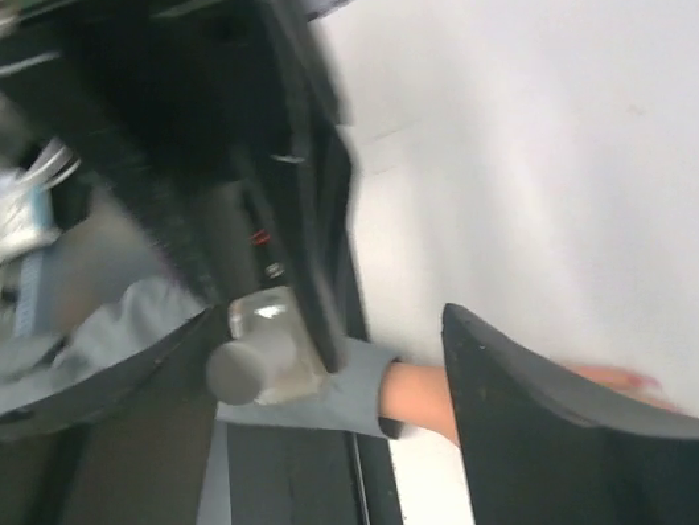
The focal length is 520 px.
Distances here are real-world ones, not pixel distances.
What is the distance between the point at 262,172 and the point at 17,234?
710 millimetres

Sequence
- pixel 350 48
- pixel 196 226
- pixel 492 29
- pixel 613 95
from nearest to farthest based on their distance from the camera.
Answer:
1. pixel 196 226
2. pixel 613 95
3. pixel 492 29
4. pixel 350 48

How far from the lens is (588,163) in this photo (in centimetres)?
43.1

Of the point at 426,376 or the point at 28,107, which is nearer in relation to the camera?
the point at 28,107

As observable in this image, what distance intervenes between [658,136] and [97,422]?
18.08 inches

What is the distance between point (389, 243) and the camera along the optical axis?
1.619 feet

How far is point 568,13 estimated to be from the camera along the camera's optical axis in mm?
483

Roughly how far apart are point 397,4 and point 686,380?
0.48 m

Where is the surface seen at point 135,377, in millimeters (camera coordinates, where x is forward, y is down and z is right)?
(91, 20, -38)

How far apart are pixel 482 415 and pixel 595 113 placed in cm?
41.0

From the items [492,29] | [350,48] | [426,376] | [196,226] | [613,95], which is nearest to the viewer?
[196,226]

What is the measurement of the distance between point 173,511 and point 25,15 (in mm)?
110

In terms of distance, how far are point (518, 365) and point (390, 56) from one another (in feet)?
1.75

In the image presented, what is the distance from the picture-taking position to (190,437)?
0.362 ft

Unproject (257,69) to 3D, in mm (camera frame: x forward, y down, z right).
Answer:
(118, -45, -21)

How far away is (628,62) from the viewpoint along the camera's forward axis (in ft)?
1.45

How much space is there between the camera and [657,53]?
43.3 centimetres

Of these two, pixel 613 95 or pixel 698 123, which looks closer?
pixel 698 123

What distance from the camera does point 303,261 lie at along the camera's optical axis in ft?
0.49

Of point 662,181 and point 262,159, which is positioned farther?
point 662,181

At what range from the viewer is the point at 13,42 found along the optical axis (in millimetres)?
110

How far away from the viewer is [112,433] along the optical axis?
0.07m

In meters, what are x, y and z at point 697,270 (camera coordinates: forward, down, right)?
(0.372, 0.006, 0.250)
